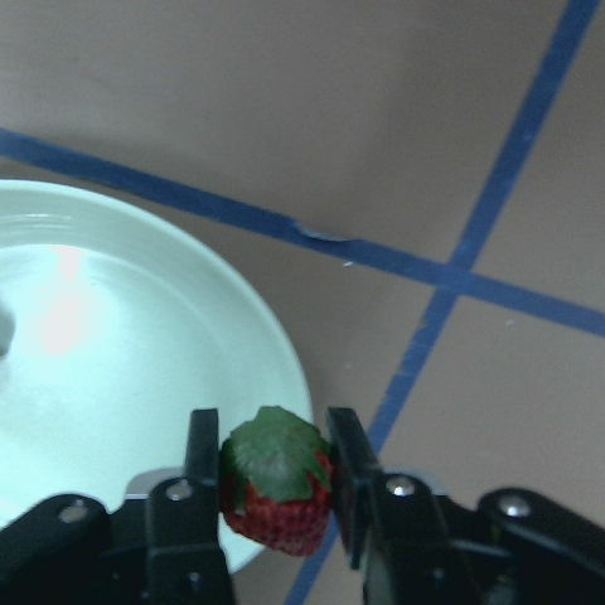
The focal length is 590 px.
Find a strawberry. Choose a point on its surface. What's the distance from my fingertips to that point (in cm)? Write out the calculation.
Where the fingertips would meet: at (274, 443), depth ≈ 15.9 cm
Strawberry: at (276, 466), depth ≈ 13.1 cm
Ahead = object depth − fingertip depth = 13.1 − 15.9 = -2.8 cm
Right of the fingertips ≈ -0.2 cm
Down from the fingertips ≈ -0.2 cm
Straight-line distance = √(ahead² + right² + down²) = √((-2.8)² + (-0.2)² + (-0.2)²) = 2.8 cm
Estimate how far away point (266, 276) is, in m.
0.226
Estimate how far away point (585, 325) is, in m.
0.231
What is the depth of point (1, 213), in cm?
20.1
